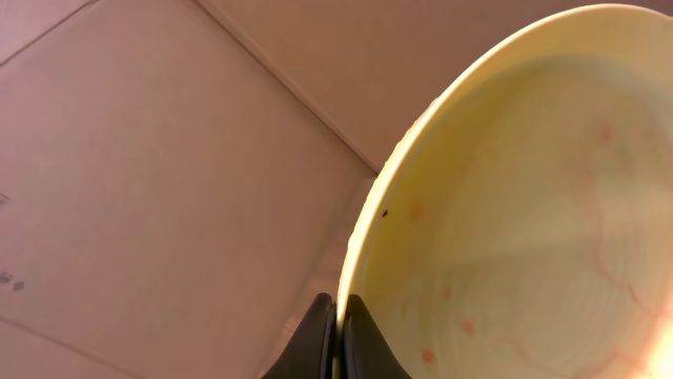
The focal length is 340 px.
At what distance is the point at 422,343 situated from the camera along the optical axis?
111 millimetres

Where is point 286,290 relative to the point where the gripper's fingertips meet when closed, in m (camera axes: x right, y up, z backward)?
(-0.112, -0.183, -0.649)

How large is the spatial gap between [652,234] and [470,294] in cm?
9.4

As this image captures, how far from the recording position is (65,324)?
1.714ft

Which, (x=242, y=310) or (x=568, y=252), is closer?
(x=568, y=252)

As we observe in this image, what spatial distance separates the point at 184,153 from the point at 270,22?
0.958ft

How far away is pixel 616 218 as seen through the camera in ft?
0.461

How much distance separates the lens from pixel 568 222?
13.2 cm

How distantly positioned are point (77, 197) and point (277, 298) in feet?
1.338

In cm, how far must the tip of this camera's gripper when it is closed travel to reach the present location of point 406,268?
2.6

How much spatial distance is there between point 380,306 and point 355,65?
1.850 feet

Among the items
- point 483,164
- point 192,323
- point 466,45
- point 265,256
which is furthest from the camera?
point 265,256

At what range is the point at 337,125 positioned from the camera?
79.1 cm

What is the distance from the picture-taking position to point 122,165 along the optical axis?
584 mm

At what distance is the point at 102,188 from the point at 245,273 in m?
0.296

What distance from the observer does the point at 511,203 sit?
120 mm

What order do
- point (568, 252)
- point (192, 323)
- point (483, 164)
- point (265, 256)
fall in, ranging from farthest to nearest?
point (265, 256), point (192, 323), point (568, 252), point (483, 164)

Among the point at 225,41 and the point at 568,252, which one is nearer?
the point at 568,252

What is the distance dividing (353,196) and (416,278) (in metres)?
0.762

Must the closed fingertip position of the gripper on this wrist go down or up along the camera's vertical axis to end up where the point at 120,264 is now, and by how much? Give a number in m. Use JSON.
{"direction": "down", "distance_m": 0.091}

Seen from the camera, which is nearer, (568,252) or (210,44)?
(568,252)

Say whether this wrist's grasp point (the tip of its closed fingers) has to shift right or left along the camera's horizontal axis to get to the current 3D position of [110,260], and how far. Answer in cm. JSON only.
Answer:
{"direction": "left", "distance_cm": 37.8}

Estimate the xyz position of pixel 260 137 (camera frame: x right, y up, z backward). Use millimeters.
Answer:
(-169, 115, -738)

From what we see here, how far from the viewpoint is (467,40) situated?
458mm

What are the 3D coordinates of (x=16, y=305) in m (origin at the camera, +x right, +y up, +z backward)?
(-0.468, -0.167, -0.492)

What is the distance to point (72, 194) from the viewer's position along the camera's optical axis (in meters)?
0.540

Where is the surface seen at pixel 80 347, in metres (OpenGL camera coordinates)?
(-0.405, -0.247, -0.530)
